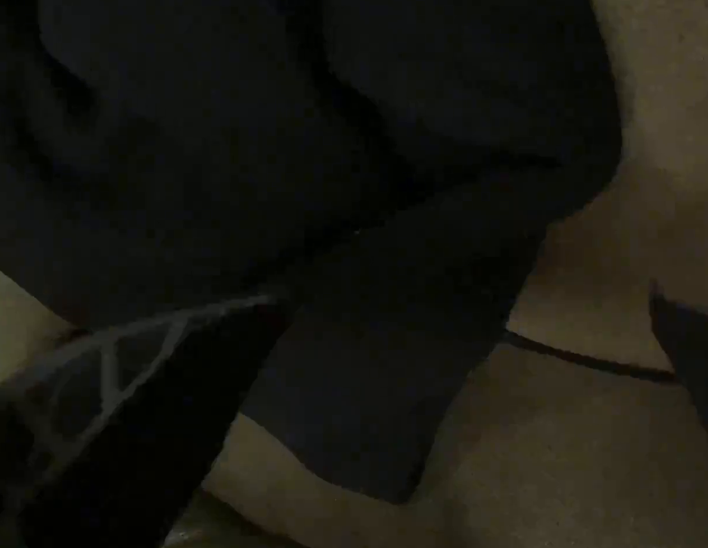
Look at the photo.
How far are the jacket seen at <370, 391> and the spot at pixel <700, 246> from each other (cm)? -> roughly 9.7 cm
Work out how far the jacket seen at <370, 391> is from the camera's viewpoint. Use cm. -> roughly 16.8 cm
what is distance of the spot at pixel <299, 108> to the camera
Use cm. -> roughly 10.6 cm
Tell me the distance from the viewpoint to the spot at pixel <154, 479>. Use cm. -> roughly 8.3 cm
Compute the depth of the spot at pixel <465, 83> in camera coordinates. Use cm. -> roughly 9.4 cm
What depth would a depth sensor at the camera report for the spot at pixel <700, 246> (cm)? -> roughly 10.9 cm
